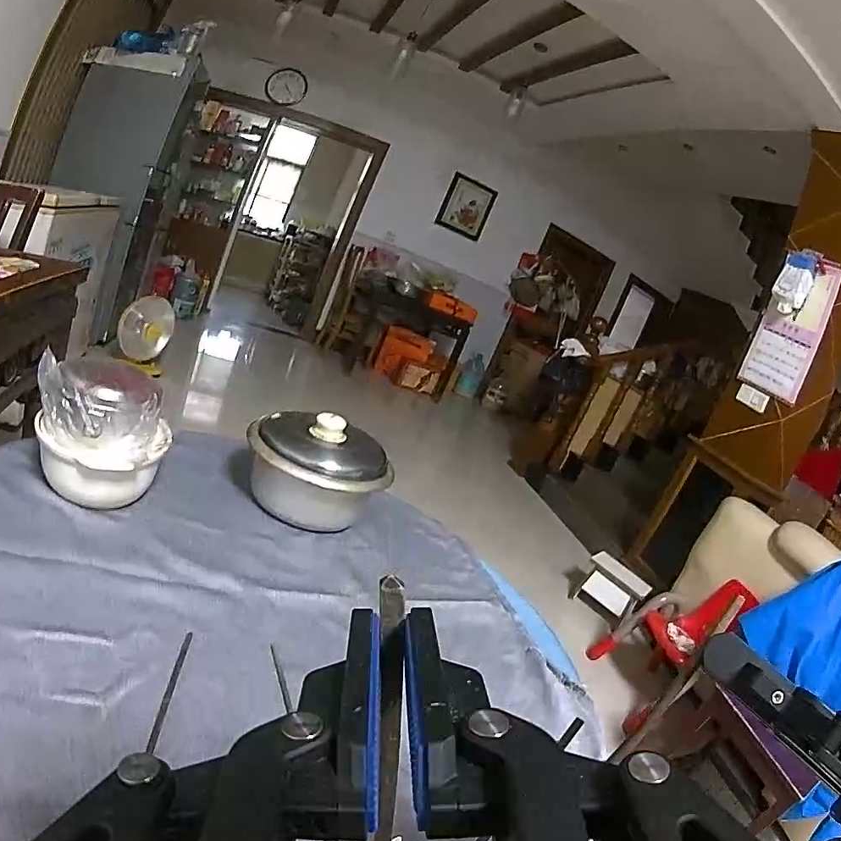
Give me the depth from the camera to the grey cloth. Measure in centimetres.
34.4 centimetres
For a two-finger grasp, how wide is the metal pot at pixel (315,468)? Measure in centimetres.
19.9 centimetres
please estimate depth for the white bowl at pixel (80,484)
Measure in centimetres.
53.1 centimetres
